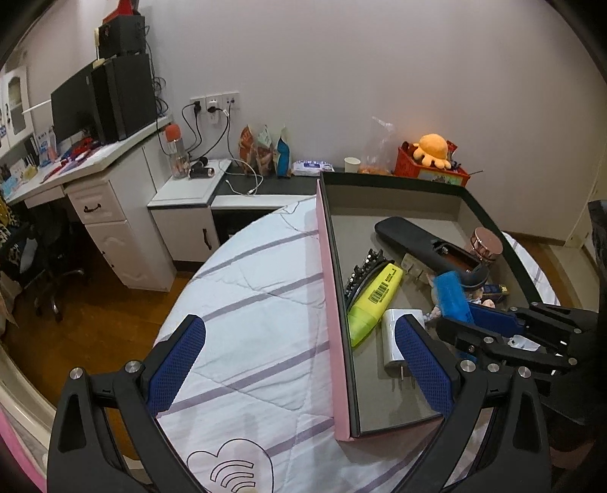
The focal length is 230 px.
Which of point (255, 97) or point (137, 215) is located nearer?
point (137, 215)

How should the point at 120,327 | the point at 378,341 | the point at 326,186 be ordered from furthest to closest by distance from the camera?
1. the point at 120,327
2. the point at 326,186
3. the point at 378,341

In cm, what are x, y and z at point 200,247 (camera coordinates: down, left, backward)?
(-1.1, 45.2, -102.3)

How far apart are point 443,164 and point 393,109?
346 millimetres

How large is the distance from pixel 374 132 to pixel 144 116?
3.418 ft

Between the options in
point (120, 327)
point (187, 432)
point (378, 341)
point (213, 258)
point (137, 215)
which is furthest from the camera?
point (120, 327)

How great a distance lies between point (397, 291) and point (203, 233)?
0.904 metres

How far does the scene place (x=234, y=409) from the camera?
14.4 cm

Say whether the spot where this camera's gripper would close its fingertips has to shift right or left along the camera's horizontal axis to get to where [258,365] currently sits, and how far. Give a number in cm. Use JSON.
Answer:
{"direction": "left", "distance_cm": 3.2}

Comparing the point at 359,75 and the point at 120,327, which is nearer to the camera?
the point at 359,75

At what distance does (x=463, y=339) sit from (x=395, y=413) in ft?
0.274

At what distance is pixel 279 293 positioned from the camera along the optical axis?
0.226m

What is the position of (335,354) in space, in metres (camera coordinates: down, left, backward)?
(0.081, -0.029, -0.167)

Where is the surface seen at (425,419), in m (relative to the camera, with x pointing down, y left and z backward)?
(0.104, -0.078, -0.098)

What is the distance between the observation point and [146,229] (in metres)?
0.859

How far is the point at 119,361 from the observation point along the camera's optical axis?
759 mm

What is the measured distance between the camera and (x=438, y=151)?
831mm

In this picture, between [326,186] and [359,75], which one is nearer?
[326,186]

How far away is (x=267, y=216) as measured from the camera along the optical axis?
316 millimetres

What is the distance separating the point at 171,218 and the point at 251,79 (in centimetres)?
71.4

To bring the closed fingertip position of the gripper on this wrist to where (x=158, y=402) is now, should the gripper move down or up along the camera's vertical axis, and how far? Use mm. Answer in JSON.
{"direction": "down", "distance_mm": 20}

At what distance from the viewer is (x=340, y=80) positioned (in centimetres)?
81.7

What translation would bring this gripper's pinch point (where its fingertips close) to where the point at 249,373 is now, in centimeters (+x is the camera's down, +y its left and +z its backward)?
(6.5, 3.9, -3.7)

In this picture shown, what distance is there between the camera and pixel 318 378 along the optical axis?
0.168 meters

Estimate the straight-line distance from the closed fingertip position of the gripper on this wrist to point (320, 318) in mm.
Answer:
86

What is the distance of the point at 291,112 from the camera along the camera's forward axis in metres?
0.935

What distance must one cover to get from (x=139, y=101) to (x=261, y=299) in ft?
3.447
